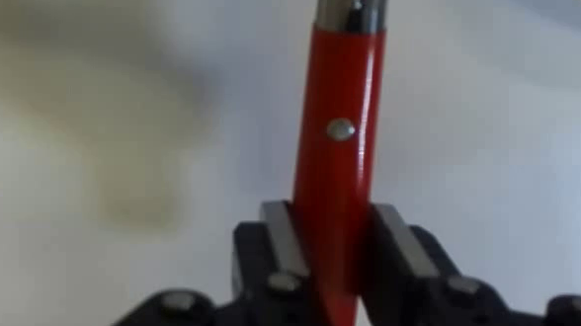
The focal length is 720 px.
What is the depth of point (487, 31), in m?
0.190
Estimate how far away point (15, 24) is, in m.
0.183
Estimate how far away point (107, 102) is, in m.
0.191
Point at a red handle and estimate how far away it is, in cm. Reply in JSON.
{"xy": [344, 67], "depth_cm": 15.0}
